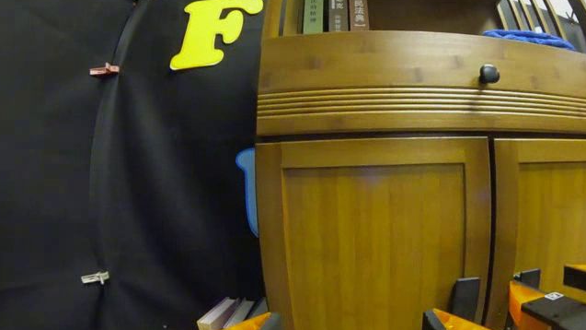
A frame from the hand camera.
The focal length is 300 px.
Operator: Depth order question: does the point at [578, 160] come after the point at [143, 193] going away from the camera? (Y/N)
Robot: N
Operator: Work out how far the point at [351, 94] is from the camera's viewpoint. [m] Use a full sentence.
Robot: The point at [351, 94] has a depth from the camera of 0.326 m.
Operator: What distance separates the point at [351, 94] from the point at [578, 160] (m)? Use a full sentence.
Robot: The segment joining the point at [351, 94] and the point at [578, 160] has a length of 0.318 m.
